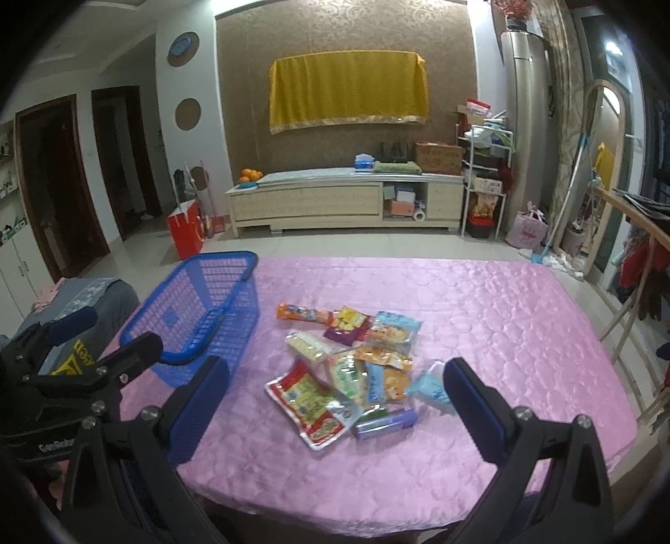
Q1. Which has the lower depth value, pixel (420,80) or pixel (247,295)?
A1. Pixel (247,295).

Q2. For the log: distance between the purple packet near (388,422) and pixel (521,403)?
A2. Around 21.6cm.

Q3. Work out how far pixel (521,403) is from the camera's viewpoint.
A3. Around 28.0cm.

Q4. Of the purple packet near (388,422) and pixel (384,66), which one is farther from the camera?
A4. Pixel (384,66).

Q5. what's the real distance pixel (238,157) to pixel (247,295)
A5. Around 188.9cm.

